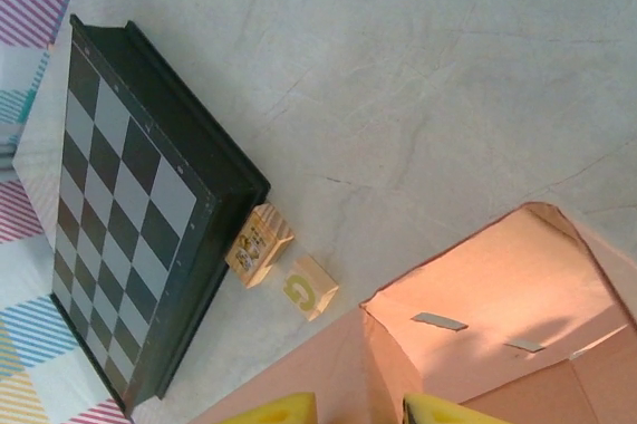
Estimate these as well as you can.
Query: Estimate how far from the lens the checkerboard is. Measure in centimetres. Round it.
Result: 33
Query: Tell me the width of the small tan block at <310, 288> in the real world. Measure in centimetres. Round it.
Result: 3
Query: Tell me how far into the scene the small tan block at <310, 288> sits, measured from the camera. Measure in centimetres. Round it.
Result: 27
Query: For the log: distance between the small tan block at <310, 288> and the checkerboard at <145, 231>? Measure in centimetres. Round it.
Result: 14
